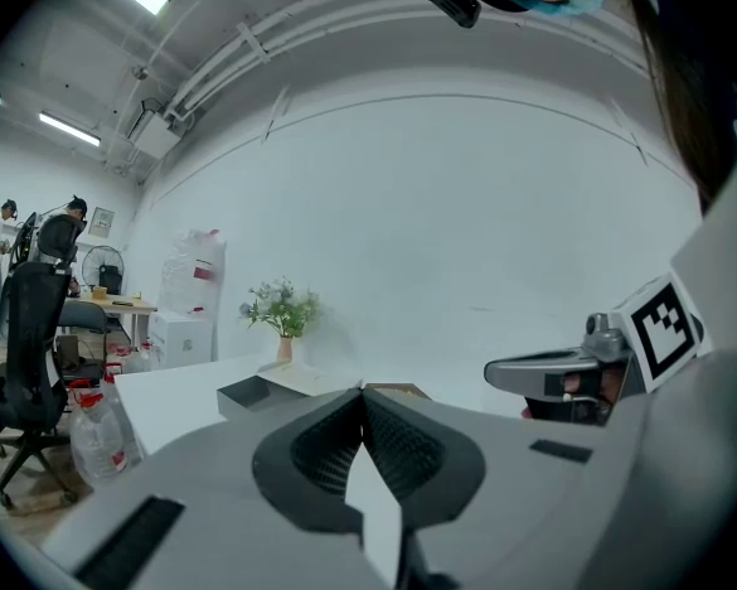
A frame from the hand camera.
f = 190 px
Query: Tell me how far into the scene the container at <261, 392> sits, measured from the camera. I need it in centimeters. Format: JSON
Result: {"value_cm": 41.2}
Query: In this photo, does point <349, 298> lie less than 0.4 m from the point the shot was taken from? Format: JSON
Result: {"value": false}
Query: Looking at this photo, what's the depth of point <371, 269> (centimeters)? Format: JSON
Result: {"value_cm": 70.9}
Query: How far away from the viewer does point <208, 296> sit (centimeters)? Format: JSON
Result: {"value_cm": 89.5}
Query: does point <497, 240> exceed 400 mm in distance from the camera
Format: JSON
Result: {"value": true}
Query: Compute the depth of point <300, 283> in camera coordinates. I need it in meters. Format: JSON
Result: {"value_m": 0.785}
